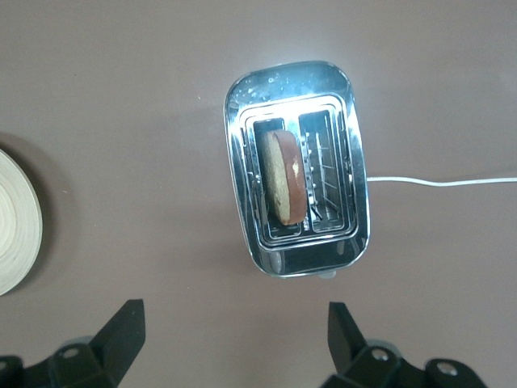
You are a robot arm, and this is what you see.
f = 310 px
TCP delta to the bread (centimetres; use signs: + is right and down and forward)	(3.7, -5.9, 16.3)
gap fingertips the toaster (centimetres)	26.8
